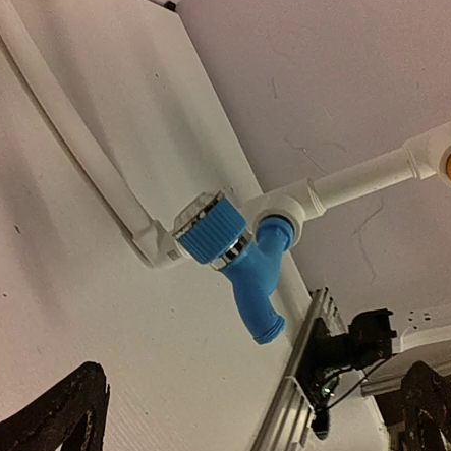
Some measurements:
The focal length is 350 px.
Aim at the pipe @ <54, 101> image vertical direction: up
the pipe @ <54, 101> z-depth: 285mm
the pipe @ <54, 101> offset from gripper (L/R): 197mm left
